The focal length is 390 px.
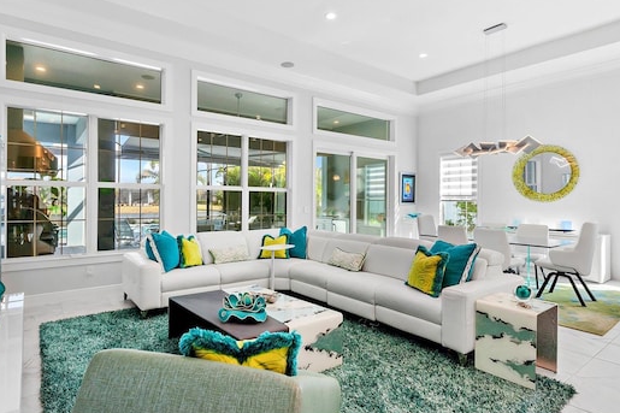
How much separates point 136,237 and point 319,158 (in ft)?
11.3

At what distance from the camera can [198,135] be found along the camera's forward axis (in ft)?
18.1

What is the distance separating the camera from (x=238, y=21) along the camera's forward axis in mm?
4933

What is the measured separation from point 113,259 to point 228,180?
1975 millimetres

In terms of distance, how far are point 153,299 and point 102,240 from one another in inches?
64.4

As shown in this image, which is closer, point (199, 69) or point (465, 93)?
point (199, 69)

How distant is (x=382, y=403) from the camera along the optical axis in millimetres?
2299

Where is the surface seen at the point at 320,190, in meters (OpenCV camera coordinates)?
(0.19, -0.29, 7.11)

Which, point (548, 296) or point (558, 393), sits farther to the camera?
point (548, 296)

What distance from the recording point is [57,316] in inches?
146

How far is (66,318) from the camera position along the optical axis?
143 inches

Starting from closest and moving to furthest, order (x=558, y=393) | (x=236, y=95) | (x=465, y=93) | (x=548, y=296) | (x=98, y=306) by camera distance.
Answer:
(x=558, y=393) < (x=98, y=306) < (x=548, y=296) < (x=236, y=95) < (x=465, y=93)

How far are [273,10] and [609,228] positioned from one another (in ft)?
19.1

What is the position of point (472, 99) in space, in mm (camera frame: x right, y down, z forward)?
(3149, -2091, 7611)

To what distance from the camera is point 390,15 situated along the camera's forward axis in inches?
190

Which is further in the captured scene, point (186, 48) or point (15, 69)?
point (186, 48)

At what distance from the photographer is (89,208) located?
4.66 m

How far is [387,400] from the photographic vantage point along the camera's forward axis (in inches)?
92.1

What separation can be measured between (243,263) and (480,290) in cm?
264

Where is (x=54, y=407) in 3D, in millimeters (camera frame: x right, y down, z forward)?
(-1451, 1140, 2141)

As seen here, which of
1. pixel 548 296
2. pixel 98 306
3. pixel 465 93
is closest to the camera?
pixel 98 306

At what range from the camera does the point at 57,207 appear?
4.50 meters

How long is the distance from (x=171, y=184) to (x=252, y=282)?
1848 mm
